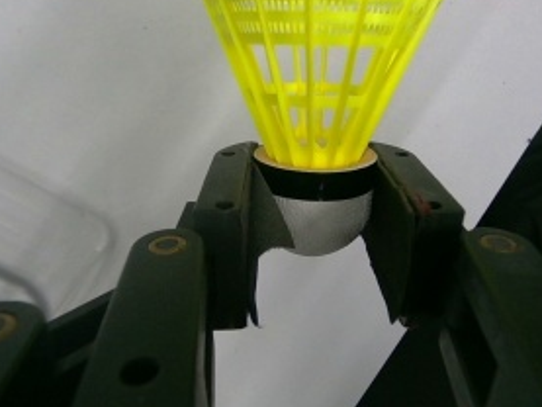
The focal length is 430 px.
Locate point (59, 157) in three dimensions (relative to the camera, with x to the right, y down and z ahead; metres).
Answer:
(-0.080, -0.017, 0.164)

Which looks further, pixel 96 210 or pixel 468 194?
pixel 468 194

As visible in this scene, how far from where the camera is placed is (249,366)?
192 mm

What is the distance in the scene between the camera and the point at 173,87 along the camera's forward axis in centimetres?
16.6

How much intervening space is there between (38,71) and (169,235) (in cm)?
11.5

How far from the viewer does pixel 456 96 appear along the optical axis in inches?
7.34

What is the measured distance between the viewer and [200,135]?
6.72 inches

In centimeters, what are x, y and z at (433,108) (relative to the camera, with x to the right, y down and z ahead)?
(7.2, -4.2, 18.5)

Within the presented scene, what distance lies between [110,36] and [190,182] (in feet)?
0.202

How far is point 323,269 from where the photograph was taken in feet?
0.623

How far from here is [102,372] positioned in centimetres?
5.2

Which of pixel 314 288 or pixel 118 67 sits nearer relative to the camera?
pixel 118 67

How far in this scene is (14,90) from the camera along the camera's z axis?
0.157m

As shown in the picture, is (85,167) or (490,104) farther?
(490,104)

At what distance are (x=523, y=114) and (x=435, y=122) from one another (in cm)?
4.6

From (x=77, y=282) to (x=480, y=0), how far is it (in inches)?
8.15

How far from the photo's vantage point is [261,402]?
19.6 centimetres

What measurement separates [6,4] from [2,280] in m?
0.101

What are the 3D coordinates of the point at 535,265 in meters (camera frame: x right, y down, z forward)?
(0.044, 0.010, 0.069)

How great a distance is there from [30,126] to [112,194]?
38 millimetres

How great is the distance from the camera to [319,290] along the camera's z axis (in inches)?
7.53
